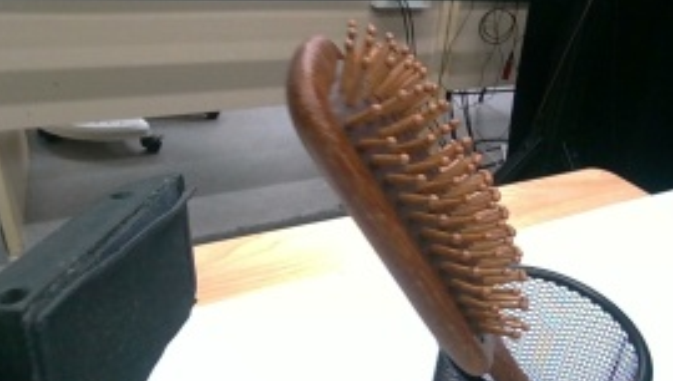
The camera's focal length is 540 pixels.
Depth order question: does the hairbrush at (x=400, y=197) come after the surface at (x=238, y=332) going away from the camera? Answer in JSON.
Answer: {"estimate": false}
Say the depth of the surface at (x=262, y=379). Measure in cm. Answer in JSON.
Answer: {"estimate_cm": 32.2}
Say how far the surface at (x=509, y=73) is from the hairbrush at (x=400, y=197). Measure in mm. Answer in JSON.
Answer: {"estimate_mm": 1692}
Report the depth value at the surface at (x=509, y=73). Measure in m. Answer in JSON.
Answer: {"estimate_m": 1.711}
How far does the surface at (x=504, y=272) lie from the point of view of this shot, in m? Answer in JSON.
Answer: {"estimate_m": 0.178}
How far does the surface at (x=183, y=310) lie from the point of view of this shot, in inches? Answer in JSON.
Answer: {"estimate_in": 3.7}
